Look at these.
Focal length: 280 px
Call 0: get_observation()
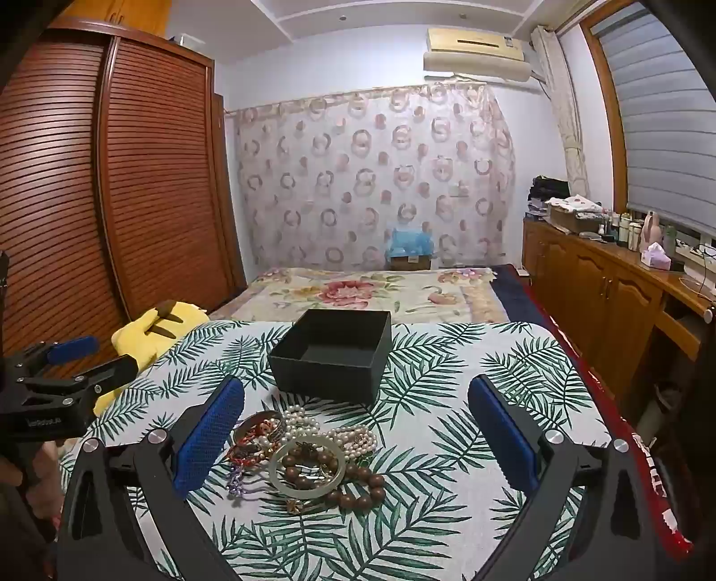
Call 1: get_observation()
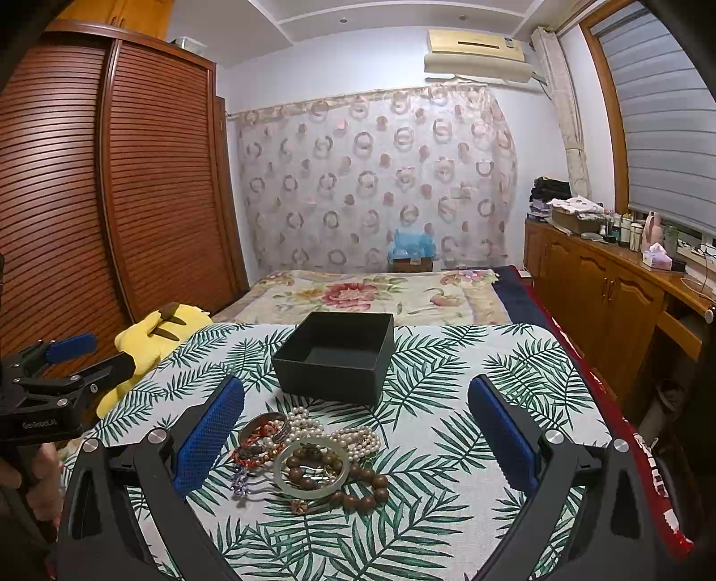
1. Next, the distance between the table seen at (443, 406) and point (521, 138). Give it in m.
2.32
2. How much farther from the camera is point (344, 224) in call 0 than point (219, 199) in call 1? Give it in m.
0.91
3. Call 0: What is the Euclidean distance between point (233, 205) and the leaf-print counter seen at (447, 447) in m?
2.47
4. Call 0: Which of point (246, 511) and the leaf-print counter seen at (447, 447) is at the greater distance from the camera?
leaf-print counter seen at (447, 447)
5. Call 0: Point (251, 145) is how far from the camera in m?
1.99
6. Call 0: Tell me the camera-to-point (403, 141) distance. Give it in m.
1.86
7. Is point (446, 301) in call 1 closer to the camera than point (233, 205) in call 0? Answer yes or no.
yes
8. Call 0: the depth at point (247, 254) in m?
2.40
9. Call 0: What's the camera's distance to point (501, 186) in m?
1.82
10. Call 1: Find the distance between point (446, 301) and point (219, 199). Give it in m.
1.26
